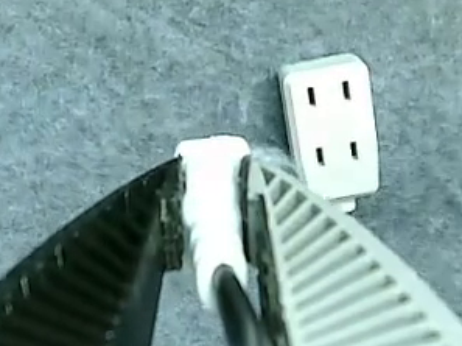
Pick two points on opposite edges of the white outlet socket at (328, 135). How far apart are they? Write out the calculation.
True span ≈ 3.1 cm
Endpoints: (288, 142), (375, 128)
Span in pixels = √((375 − 288)² + (142 − 128)²) = 88 px
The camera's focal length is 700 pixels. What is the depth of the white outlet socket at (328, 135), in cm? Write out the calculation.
Depth = focal length × true span ÷ span in pixels = 700 × 3.1 ÷ 88 = 24.7 cm
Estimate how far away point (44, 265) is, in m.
0.100
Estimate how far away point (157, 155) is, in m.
0.257
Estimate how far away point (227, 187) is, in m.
0.133
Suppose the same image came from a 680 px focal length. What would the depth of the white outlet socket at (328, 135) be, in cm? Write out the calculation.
Depth = focal length × true span ÷ span in pixels = 680 × 3.1 ÷ 88 = 24.0 cm
